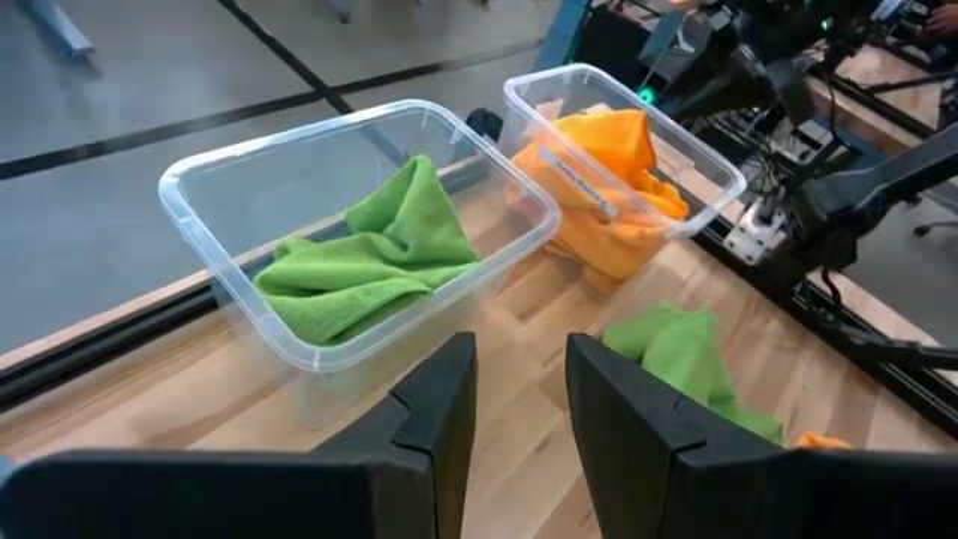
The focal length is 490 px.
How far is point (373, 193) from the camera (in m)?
0.442
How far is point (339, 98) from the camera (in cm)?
214.8
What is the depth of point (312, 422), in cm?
38.5
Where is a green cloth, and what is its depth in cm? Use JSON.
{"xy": [666, 339], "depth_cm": 44.3}
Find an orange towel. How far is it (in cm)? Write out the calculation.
Location: (609, 237)
Endpoints: (566, 117), (637, 269)
Apparent size = √((637 - 566)² + (269 - 117)²) = 168 px
Physical size ≈ 18.4 cm
Distance from the camera = focal length · physical size / apparent size = 490 · 18.4 / 168 = 53.7 cm
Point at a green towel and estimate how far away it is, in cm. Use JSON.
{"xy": [354, 274], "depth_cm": 35.0}
